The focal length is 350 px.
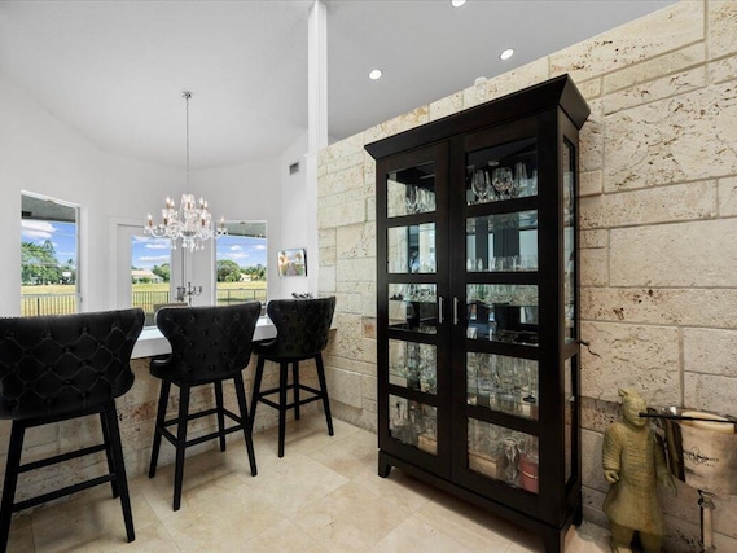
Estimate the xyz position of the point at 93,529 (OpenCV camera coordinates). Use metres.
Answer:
(-1.33, 1.23, 1.71)

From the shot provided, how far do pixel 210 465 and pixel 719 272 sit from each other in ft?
9.35

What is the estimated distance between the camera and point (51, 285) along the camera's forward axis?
15.2ft

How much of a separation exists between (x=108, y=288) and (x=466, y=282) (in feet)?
19.2

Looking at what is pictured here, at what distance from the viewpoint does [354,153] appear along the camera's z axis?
2.85m

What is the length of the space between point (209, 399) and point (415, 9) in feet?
11.7

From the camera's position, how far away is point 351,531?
1.70 metres

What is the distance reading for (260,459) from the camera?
92.8 inches

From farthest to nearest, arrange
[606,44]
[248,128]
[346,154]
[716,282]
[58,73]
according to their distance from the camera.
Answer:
1. [248,128]
2. [58,73]
3. [346,154]
4. [606,44]
5. [716,282]

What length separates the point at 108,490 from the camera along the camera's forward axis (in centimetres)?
201

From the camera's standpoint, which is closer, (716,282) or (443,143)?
(716,282)

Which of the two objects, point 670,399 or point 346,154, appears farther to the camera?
point 346,154

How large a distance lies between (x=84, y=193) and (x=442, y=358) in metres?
5.66

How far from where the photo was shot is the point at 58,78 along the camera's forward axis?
3659mm

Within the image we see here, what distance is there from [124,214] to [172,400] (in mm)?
4704

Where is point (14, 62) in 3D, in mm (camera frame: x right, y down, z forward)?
(-3432, -2074, 3416)

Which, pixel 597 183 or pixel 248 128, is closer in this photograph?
pixel 597 183

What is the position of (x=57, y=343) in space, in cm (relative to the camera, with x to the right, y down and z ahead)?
(-125, 27, 142)

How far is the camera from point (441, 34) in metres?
3.36

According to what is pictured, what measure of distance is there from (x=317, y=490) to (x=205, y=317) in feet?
3.82

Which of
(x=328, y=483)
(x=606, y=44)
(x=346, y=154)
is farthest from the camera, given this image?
(x=346, y=154)

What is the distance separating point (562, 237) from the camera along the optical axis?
58.2 inches

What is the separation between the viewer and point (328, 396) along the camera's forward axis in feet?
9.71
